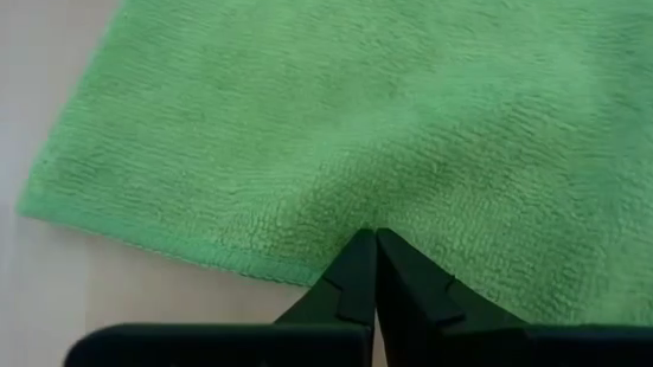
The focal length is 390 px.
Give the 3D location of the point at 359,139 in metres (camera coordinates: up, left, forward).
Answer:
(0.013, -0.010, 0.110)

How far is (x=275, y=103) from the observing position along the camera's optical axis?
120mm

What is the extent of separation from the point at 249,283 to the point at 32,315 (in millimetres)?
64

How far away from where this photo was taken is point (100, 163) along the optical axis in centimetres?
11.8

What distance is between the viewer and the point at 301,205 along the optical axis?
0.11 metres

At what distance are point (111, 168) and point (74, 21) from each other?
0.06m

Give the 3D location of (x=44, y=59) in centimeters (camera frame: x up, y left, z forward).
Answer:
(4.2, 9.7, 13.3)

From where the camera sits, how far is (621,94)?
0.11m

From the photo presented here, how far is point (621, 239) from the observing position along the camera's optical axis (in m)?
0.10

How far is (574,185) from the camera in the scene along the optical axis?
0.10 metres

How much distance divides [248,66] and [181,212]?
0.05 meters

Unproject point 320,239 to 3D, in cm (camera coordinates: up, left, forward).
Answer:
(-1.6, 0.2, 10.6)

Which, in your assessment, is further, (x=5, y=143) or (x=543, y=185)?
(x=5, y=143)

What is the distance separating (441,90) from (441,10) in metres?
0.03

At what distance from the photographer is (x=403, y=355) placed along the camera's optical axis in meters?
0.07

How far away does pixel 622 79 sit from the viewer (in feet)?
0.35

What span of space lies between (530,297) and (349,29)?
0.310ft

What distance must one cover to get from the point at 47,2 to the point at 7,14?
15mm

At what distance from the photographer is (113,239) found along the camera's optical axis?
11.4 centimetres
